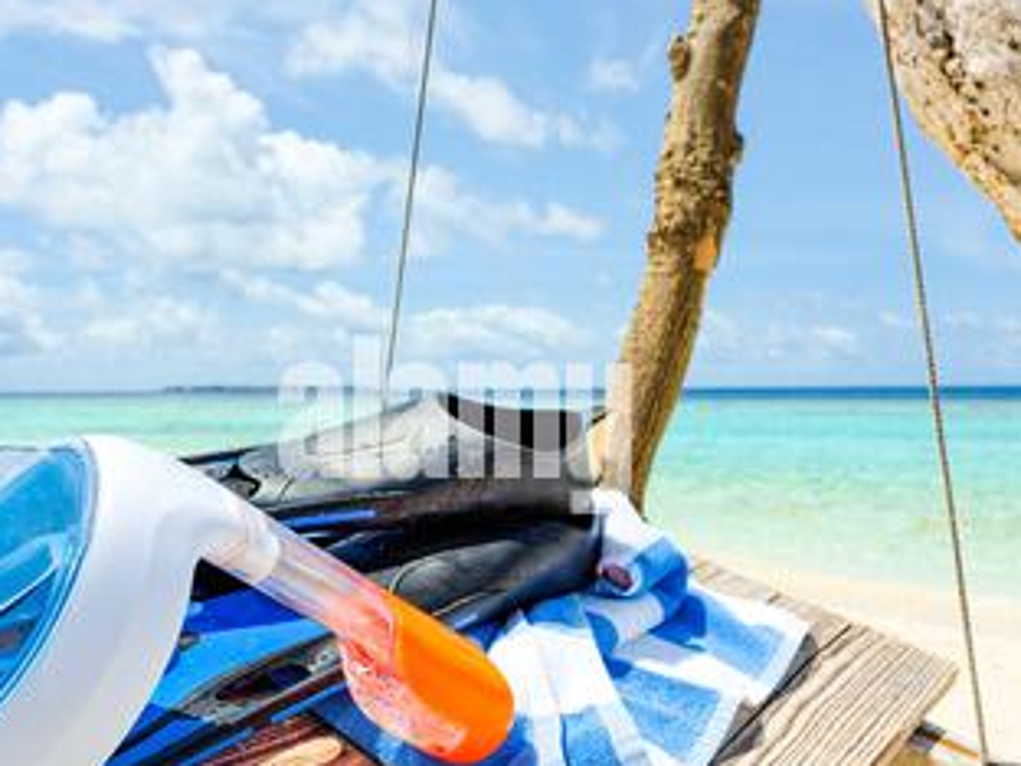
Operator: What's the z-distance of the snorkel tube seen at [371, 636] from the camera?
Options: 5.2 inches | 21.8 inches | 10.7 inches
Robot: 21.8 inches
Operator: What's the z-distance of the blue and white striped towel seen at [610, 685] from the camera?
Options: 7.3 inches | 13.6 inches | 25.4 inches | 3.9 inches
Robot: 25.4 inches
Operator: What's the z-distance of pixel [194, 653] from the camera?
Options: 10.0 inches | 23.7 inches | 36.5 inches | 15.4 inches
Robot: 23.7 inches
Operator: What's the z-distance of pixel [184, 531] from the camera?
Options: 19.7 inches | 12.4 inches
Robot: 19.7 inches
Operator: What's the z-distance of pixel [129, 679] from the camera?
Options: 18.8 inches | 31.6 inches | 11.2 inches
Robot: 18.8 inches
Operator: What's the z-distance of pixel [551, 738] from the camera?
Options: 96.0 inches | 192.4 inches | 47.9 inches | 23.9 inches
Robot: 23.9 inches
Operator: Between the snorkel tube seen at [371, 636] and pixel [194, 653], how far is it?
Options: 4.6 inches | 9.0 inches
Robot: 4.6 inches
Operator: Q: distance between the blue and white striped towel seen at [610, 685] and pixel [129, 679]?
Options: 11.7 inches | 7.2 inches | 2.7 inches | 4.4 inches
Robot: 11.7 inches
